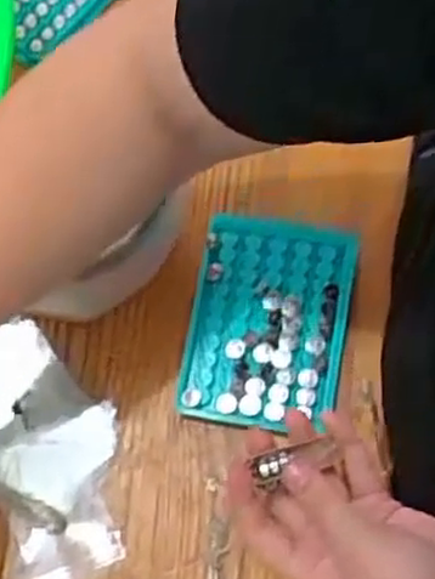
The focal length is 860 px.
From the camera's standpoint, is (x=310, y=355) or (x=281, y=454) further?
(x=310, y=355)

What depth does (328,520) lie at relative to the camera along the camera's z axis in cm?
42.3

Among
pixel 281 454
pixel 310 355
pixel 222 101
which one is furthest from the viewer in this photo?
pixel 310 355

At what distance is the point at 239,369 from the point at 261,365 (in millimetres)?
14

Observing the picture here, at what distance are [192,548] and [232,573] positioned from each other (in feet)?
0.097

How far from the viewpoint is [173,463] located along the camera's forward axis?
0.523 metres

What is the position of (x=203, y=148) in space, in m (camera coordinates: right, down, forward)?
(-0.007, -0.065, 0.418)

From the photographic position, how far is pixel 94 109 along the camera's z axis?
0.381 metres

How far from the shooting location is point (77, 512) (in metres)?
0.519

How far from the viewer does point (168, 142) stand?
40.4 cm

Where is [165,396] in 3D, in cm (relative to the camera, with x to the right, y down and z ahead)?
(-3.3, 6.9, 54.4)

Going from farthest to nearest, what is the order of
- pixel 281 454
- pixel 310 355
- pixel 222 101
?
pixel 310 355 > pixel 281 454 > pixel 222 101

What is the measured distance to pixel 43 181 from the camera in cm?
38.7

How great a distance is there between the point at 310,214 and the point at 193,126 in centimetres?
17.2

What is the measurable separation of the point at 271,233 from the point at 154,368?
0.374ft

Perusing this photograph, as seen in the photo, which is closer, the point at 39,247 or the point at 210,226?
the point at 39,247

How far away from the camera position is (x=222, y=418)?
1.714ft

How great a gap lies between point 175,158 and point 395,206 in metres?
0.197

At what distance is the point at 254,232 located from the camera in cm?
56.0

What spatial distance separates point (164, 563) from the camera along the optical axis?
0.506 meters

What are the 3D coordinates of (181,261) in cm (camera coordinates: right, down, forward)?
(-2.4, -1.7, 57.2)

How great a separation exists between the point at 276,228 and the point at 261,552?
21.4 cm
